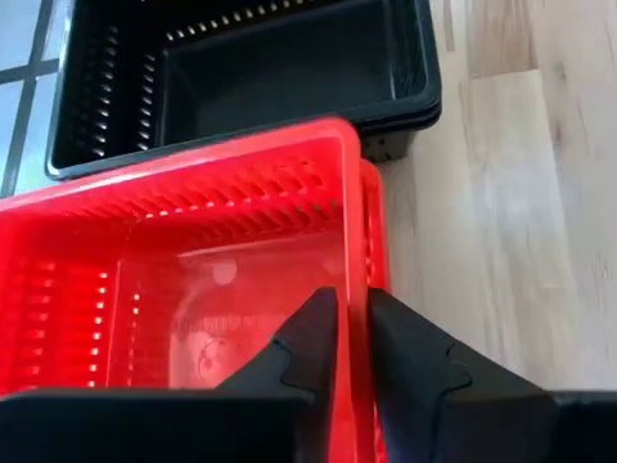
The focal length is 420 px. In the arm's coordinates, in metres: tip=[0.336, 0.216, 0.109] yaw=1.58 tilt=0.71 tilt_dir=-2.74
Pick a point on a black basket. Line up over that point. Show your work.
Black basket: pixel (189, 75)
Where the gripper would land: (412, 335)
Error right in the picture ≈ -0.146 m
Error up in the picture ≈ 0.189 m
Picture right, in the arm's axes = (cos(yaw), sin(yaw)) = (cos(1.58), sin(1.58)) = (-0.009, 1.000)
Picture up, in the arm's axes = (-sin(yaw), cos(yaw)) = (-1.000, -0.009)
Move = error right · picture right + error up · picture up = -0.146 · (-0.009, 1.000) + 0.189 · (-1.000, -0.009) = (-0.188, -0.148) m
Target = tip + move = (0.336, 0.216) + (-0.188, -0.148) = (0.148, 0.068) m
Distance to move = √((-0.188)² + (-0.148)²) = 0.239 m
Lined up before moving (within 0.02 m)? 0.239 ≥ 0.02, so no
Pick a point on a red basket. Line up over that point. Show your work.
Red basket: pixel (152, 263)
Where the gripper would land: (412, 335)
Error right in the picture ≈ -0.110 m
Error up in the picture ≈ 0.032 m
Picture right, in the arm's axes = (cos(yaw), sin(yaw)) = (cos(1.58), sin(1.58)) = (-0.009, 1.000)
Picture up, in the arm's axes = (-sin(yaw), cos(yaw)) = (-1.000, -0.009)
Move = error right · picture right + error up · picture up = -0.110 · (-0.009, 1.000) + 0.032 · (-1.000, -0.009) = (-0.031, -0.110) m
Target = tip + move = (0.336, 0.216) + (-0.031, -0.110) = (0.305, 0.106) m
Distance to move = √((-0.031)² + (-0.110)²) = 0.114 m
Lined up before moving (within 0.02 m)? 0.114 ≥ 0.02, so no
